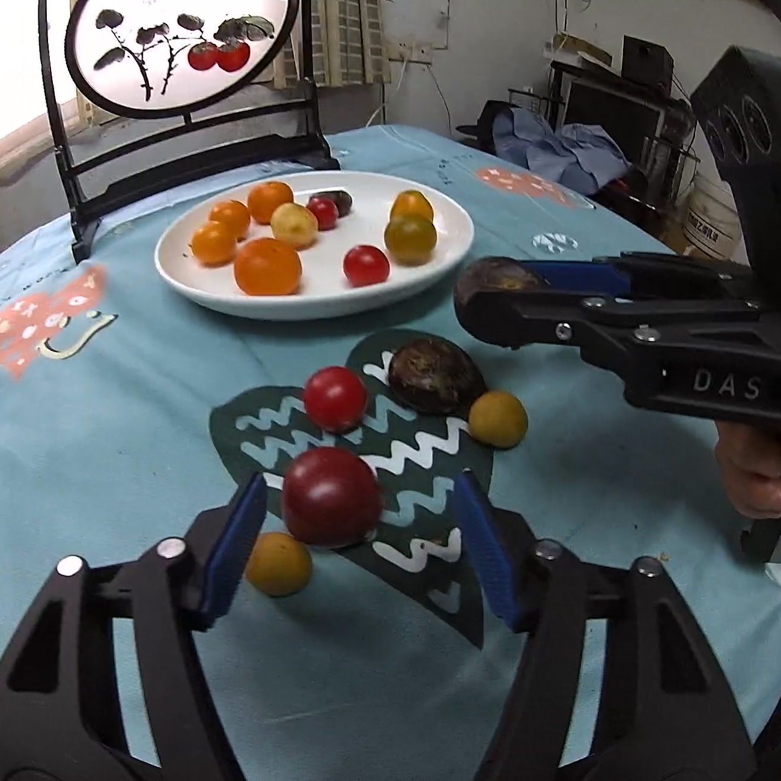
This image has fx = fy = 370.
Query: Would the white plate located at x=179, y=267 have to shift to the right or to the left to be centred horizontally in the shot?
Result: right
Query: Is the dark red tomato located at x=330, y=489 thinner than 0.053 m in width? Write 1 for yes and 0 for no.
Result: 1
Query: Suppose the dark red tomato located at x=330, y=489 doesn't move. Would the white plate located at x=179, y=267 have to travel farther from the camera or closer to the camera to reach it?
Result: closer
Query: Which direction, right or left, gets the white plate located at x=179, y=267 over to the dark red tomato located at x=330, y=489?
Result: right
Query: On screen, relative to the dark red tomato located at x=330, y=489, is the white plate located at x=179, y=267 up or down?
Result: up
